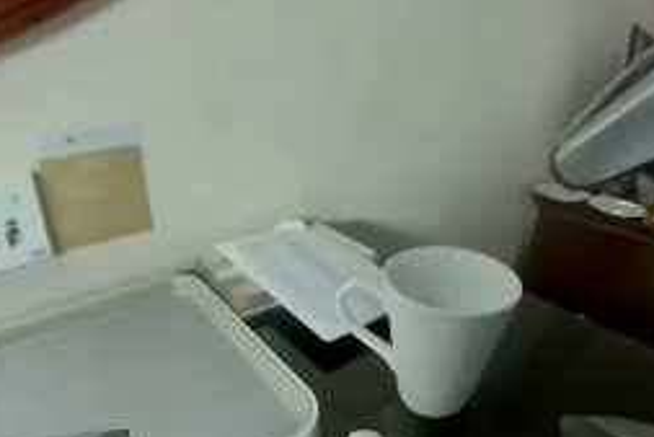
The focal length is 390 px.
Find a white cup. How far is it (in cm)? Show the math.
Position in the image: (445, 298)
Endpoints: (399, 257), (482, 369)
Size in the image = √((482 − 399)² + (369 − 257)²) = 139 px
Actual size ≈ 8.7 cm
Depth = focal length × actual size ÷ size in the image = 390 × 8.7 ÷ 139 = 24.4 cm
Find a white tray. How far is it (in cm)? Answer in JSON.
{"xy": [158, 363], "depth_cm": 26.9}
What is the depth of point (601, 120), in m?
0.15
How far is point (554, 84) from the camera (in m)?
0.95
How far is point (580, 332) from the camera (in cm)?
32.4
